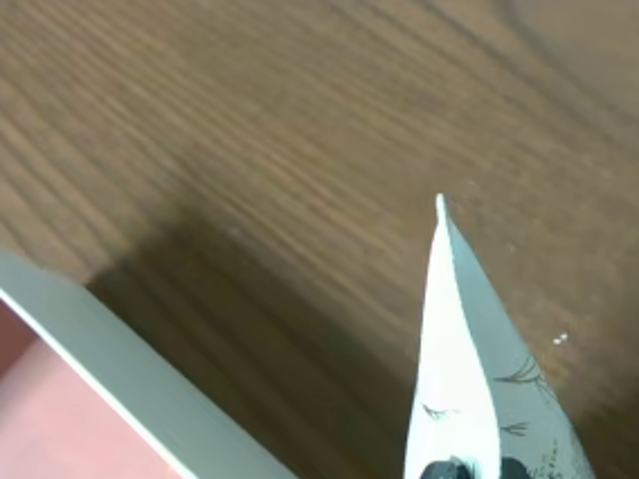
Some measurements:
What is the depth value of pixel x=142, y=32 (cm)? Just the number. 38.3
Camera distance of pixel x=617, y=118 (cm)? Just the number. 29.1
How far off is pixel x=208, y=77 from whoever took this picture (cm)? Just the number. 36.2
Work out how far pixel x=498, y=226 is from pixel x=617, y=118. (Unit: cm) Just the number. 6.9
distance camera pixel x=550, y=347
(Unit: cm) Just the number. 26.8
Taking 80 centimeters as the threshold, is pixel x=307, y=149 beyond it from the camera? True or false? False.
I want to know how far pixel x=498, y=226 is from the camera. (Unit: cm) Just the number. 29.2
